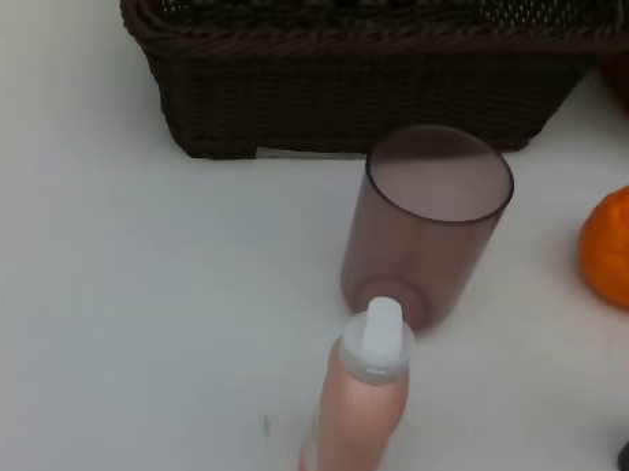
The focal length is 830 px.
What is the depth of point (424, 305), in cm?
43.9
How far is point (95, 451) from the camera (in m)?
0.413
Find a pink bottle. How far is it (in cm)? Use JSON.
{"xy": [356, 425], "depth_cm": 33.5}
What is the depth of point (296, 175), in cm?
53.8
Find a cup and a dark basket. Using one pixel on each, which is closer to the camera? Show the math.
Cup: pixel (431, 219), depth ≈ 37.8 cm
Dark basket: pixel (356, 81), depth ≈ 47.7 cm
Depths: 37.8 < 47.7
Closer: cup
